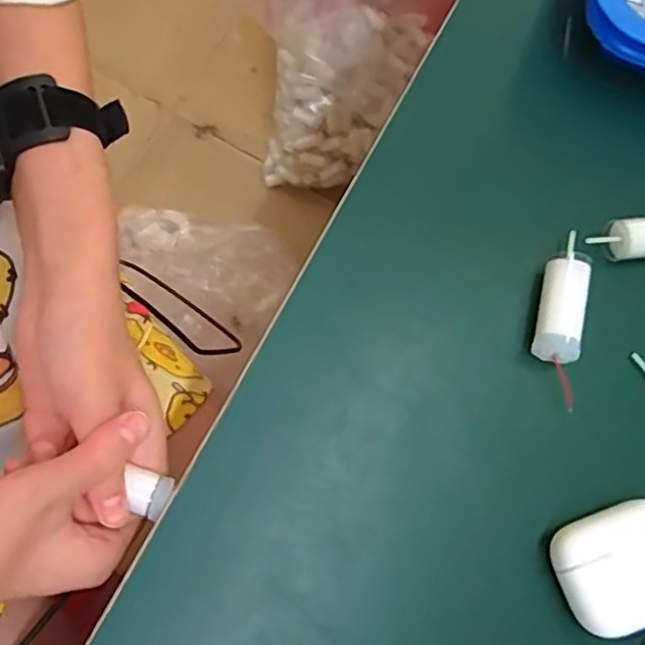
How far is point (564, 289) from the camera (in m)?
0.306
